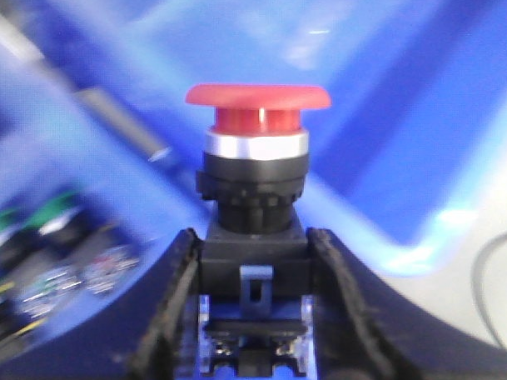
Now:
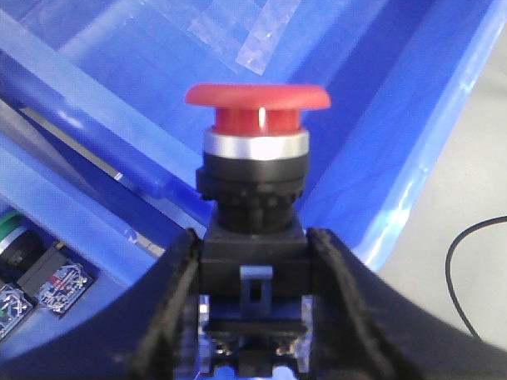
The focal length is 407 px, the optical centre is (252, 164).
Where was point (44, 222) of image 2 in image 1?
[118, 199]
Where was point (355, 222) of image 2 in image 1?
[406, 218]
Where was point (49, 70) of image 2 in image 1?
[124, 54]
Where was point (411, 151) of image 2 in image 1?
[469, 150]
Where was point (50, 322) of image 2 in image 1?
[93, 301]
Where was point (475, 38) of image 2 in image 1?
out of view
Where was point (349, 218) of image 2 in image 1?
[399, 215]
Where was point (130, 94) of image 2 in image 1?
hidden
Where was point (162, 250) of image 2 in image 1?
hidden
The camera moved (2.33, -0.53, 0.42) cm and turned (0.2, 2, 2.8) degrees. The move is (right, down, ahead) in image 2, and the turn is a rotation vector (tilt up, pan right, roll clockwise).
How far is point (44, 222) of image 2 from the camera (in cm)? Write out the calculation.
Same point in image 1: (118, 199)
Lens distortion: small
Without the rotation = (118, 199) rotated by (-0.2, -2, -2.8) degrees = (104, 208)
Disparity in x = 104 − 44 = 60 px
Pixels from centre = 104 − 252 = -148 px
Depth = (focal length × move right − pixels from centre × move ahead) ÷ disparity = (407 × 2.33 − (-148) × 0.42) ÷ 60 = (948.31 − (-62.16)) ÷ 60 = 1010.47 ÷ 60 = 16.8 cm
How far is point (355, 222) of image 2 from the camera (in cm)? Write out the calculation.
Same point in image 1: (406, 218)
Lens distortion: small
Without the rotation = (406, 218) rotated by (-0.2, -2, -2.8) degrees = (392, 212)
Disparity in x = 392 − 355 = 37 px
Pixels from centre = 392 − 252 = 140 px
Depth = (focal length × move right − pixels from centre × move ahead) ÷ disparity = (407 × 2.33 − 140 × 0.42) ÷ 37 = (948.31 − 58.8) ÷ 37 = 889.51 ÷ 37 = 24.0 cm
